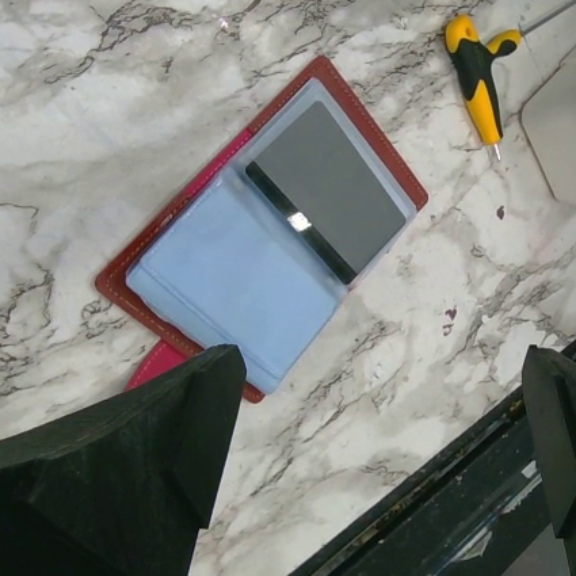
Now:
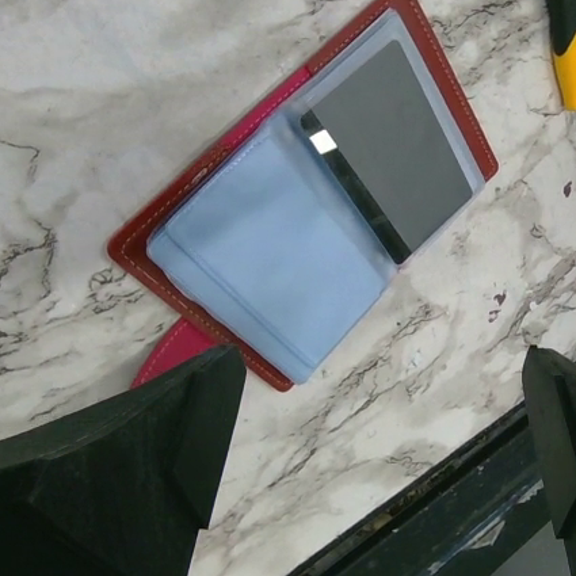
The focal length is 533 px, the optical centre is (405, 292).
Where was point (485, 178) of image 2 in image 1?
[417, 207]
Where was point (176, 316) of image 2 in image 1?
[156, 338]
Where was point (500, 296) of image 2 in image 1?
[451, 311]
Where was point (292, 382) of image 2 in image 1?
[263, 394]
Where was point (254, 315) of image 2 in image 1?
[221, 332]
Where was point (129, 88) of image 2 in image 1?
[106, 157]
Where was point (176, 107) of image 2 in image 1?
[145, 168]
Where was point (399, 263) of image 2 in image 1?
[347, 284]
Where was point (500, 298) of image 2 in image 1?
[452, 313]
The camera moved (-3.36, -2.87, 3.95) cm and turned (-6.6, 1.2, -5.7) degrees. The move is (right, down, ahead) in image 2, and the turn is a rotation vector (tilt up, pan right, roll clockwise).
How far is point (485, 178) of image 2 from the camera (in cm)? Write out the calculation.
Match in image 1: (417, 207)
Lens distortion: small
With the camera's turn undone = (417, 207) rotated by (6.6, -1.2, 5.7) degrees = (418, 144)
Parallax in x = 418 - 485 = -67 px
Pixels from centre = 418 - 405 = 13 px
Depth = (focal length × move right - pixels from centre × move ahead) / parallax = (533 × (-3.36) - 13 × 3.95) / (-67) = (-1790.88 - 51.35) / (-67) = -1842.23 / (-67) = 27.5 cm
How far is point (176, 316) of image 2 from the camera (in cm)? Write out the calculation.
Match in image 1: (156, 338)
Lens distortion: small
With the camera's turn undone = (156, 338) rotated by (6.6, -1.2, 5.7) degrees = (142, 251)
Parallax in y = 251 - 316 = -65 px
Pixels from centre = 251 - 292 = -41 px
Depth = (focal length × move down - pixels from centre × move ahead) / parallax = (533 × (-2.87) - (-41) × 3.95) / (-65) = (-1529.71 - (-161.95)) / (-65) = -1367.76 / (-65) = 21.0 cm
